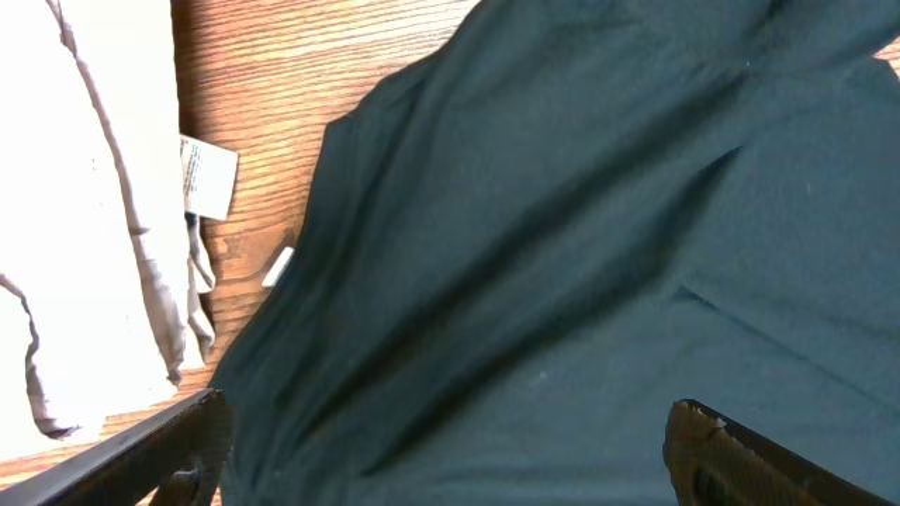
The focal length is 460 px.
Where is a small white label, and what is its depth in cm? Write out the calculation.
Location: (207, 160)
Endpoints: (197, 213), (211, 145)
Span in pixels = √((211 - 197)² + (213 - 145)²) = 69 px
Physical span ≈ 3.7 cm
Distance = focal length × physical span / span in pixels = 460 × 3.7 / 69 = 24.7 cm
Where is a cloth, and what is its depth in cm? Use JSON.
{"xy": [598, 248], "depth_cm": 25.9}
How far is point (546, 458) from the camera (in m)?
0.279
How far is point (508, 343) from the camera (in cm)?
26.8
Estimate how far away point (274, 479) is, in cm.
28.1
